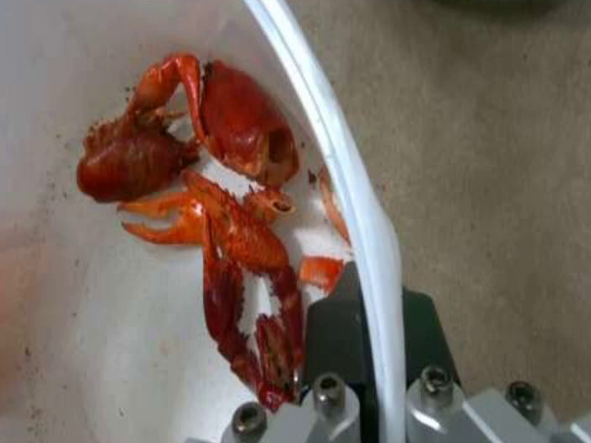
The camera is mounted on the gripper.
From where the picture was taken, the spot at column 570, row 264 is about 63 cm away.
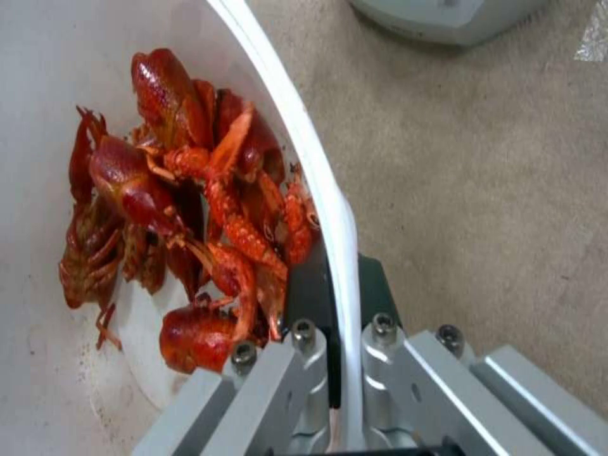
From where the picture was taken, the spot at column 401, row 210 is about 74 cm away.
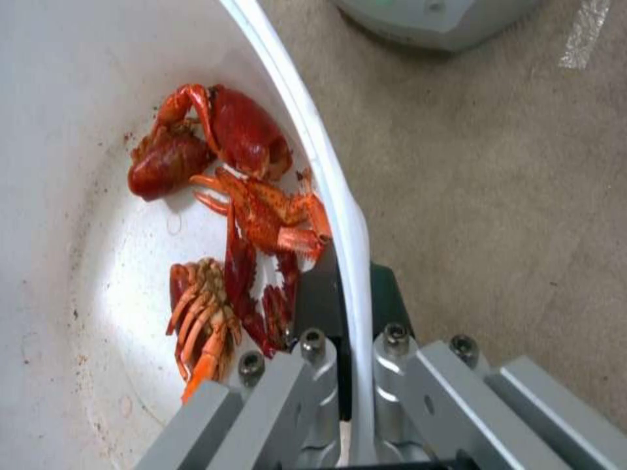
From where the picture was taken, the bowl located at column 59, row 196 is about 19 cm away.
